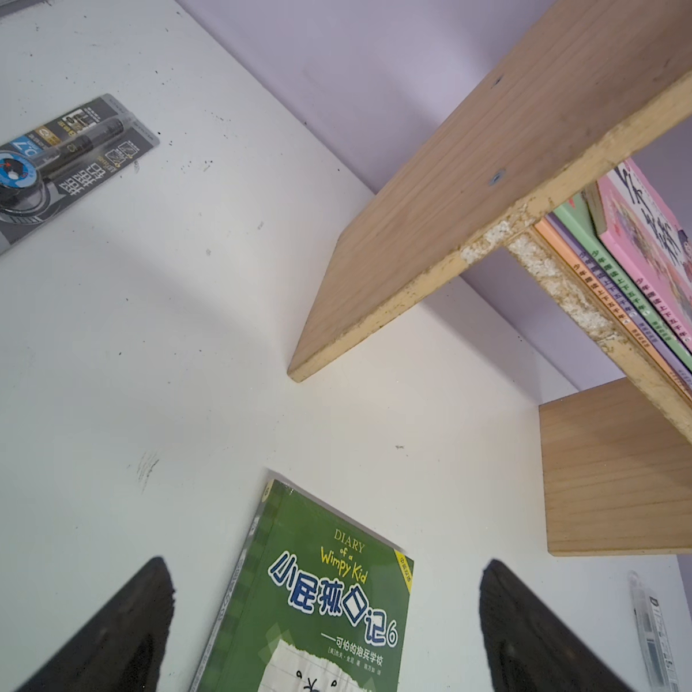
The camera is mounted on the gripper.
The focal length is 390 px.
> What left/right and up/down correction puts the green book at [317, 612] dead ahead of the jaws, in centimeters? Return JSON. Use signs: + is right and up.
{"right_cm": -0.6, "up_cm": -18.8}
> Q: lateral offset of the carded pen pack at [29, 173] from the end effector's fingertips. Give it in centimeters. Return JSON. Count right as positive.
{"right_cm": -20.2}
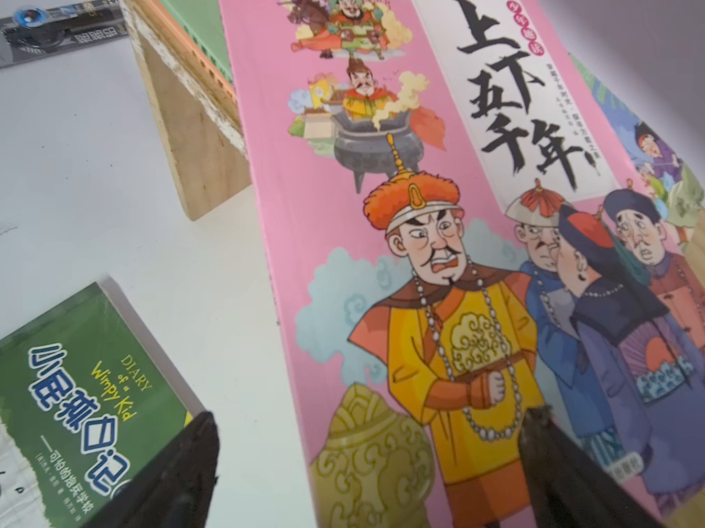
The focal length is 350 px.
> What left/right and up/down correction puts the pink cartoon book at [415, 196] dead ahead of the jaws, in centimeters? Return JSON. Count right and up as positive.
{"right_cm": 1.6, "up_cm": 4.3}
